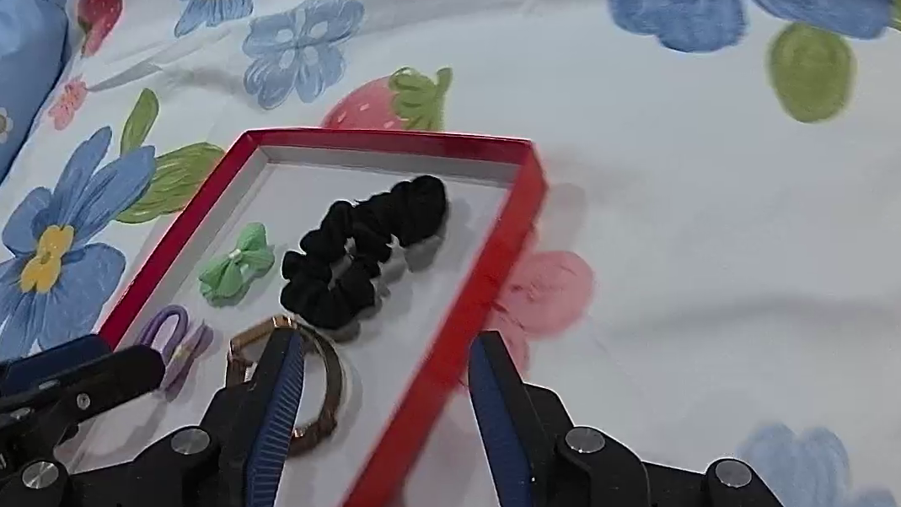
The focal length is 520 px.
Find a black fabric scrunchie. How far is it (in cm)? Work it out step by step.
Location: (348, 248)
Opposite edges: (296, 314), (427, 175)
Apparent size = √((427 - 296)² + (314 - 175)²) = 191 px
True size ≈ 8.5 cm
Depth = focal length × true size / apparent size = 520 × 8.5 / 191 = 23.1 cm
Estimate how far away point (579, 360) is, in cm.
17.1
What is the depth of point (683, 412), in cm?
14.1
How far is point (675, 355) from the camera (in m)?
0.15
